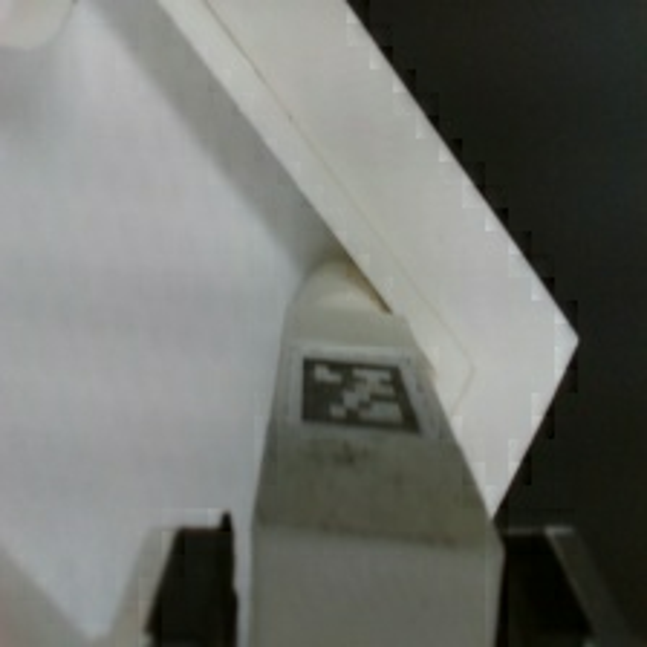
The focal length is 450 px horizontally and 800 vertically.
Let me know the depth of the surface at [509, 258]. Report lengths in centimetres. No need to be exact.

12 centimeters.

What is the distance between the camera and the surface at [148, 316], in centimetres? No need to be exact.

15 centimeters.

checking depth order, the surface at [119, 547] or the surface at [408, 426] nearer the camera?

The surface at [408, 426].

